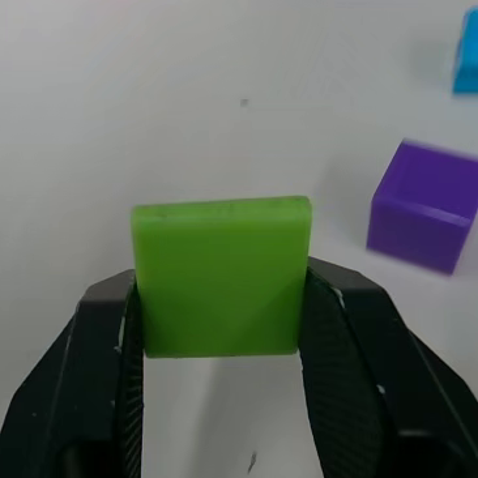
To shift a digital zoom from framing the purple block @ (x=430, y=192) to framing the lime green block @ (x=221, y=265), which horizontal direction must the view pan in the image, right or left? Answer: left
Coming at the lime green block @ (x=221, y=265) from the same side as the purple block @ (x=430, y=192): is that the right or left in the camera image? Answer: right
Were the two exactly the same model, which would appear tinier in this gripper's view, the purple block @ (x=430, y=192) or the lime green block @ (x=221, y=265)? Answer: the purple block
